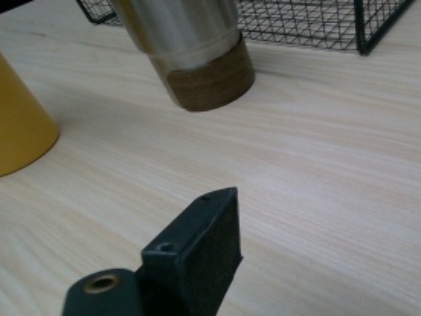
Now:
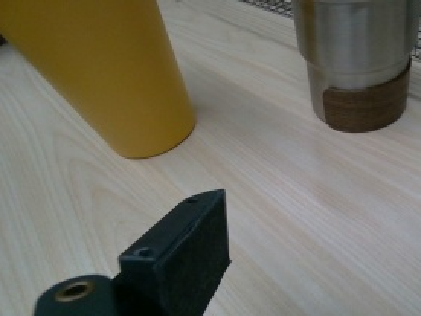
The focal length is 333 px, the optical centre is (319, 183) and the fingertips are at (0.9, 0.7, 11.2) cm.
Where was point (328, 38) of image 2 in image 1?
[153, 23]
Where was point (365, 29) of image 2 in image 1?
[181, 6]
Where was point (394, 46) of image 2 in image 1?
[214, 18]
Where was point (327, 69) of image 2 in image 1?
[164, 54]
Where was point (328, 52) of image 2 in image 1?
[159, 37]
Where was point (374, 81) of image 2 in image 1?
[210, 57]
